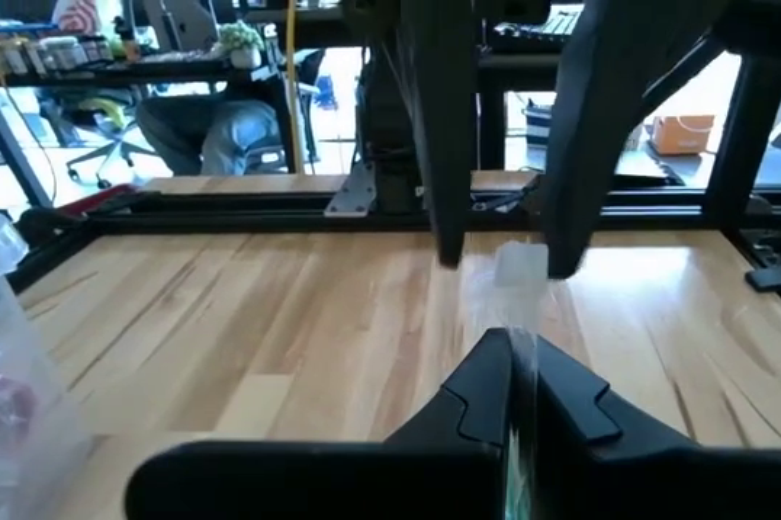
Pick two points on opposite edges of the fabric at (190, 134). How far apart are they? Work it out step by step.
Real size ≈ 65.3 cm
Opposite edges: (144, 134), (277, 134)
Size in the image = 277 - 144 = 133 px
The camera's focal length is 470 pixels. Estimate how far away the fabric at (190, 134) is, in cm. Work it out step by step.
Depth = focal length * real size / size in the image = 470 * 65.3 / 133 = 230.8 cm
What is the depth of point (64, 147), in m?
2.985
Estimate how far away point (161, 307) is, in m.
0.436
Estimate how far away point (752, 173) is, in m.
0.483
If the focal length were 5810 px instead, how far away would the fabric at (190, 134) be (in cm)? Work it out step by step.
Depth = focal length * real size / size in the image = 5810 * 65.3 / 133 = 2852.6 cm
